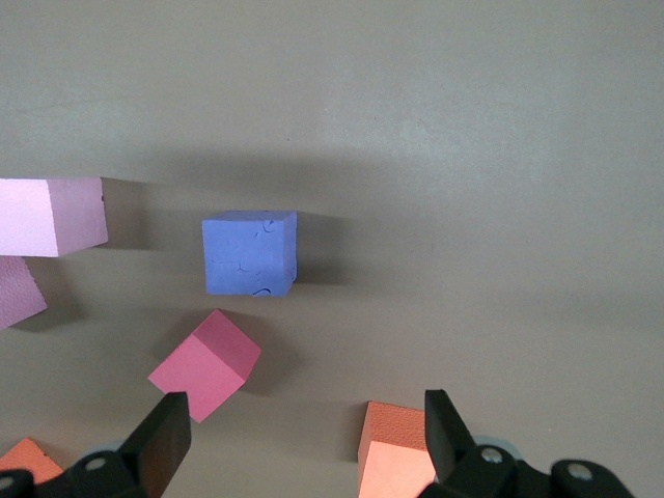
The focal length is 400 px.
If a person looks straight into the lens, is the purple block near (22,300) on their left side relative to the purple-blue block near (247,244)?
=> No.
If you ran np.fliplr on the photo, which side would the purple block near (22,300) appear on, left or right?
=> Right.
If the arm adds an item to the left end of the row formed by the pink block near (213,362) and the orange block near (392,457), which one does it go next to, the pink block near (213,362) or the orange block near (392,457)?
=> The pink block.
Quick one: tapping the orange block near (392,457) to move it farther from the purple-blue block near (247,244). left or right side, as seen in the image?
=> Left.
